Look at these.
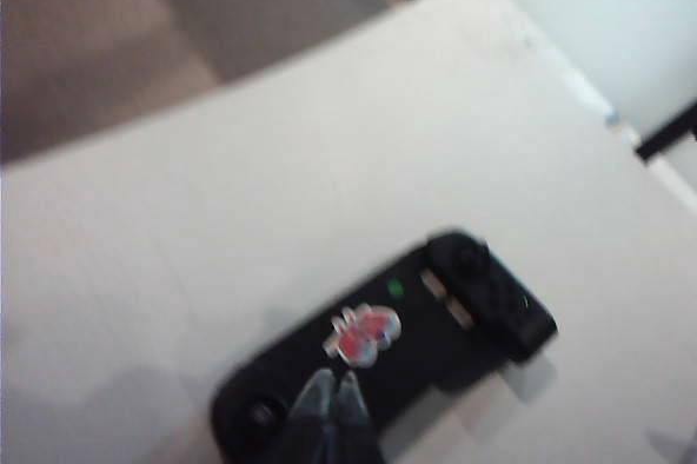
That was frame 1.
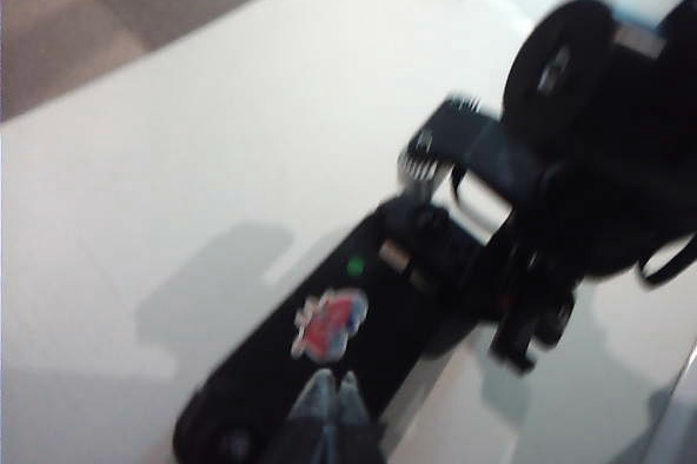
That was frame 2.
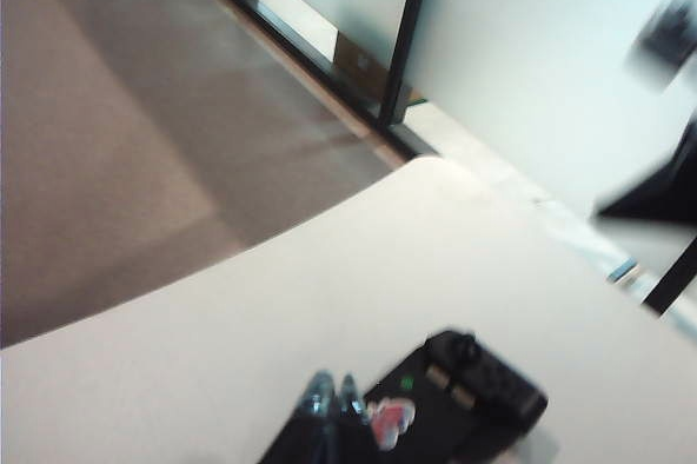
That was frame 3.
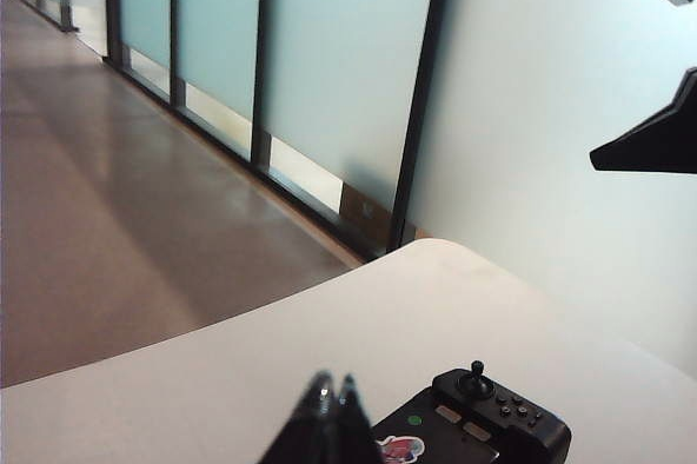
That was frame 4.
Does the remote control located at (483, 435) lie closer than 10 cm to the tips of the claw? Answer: No.
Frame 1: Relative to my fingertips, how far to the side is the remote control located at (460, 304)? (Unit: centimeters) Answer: 5.8 cm right.
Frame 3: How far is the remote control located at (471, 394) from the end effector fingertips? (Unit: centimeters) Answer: Around 36.4 cm.
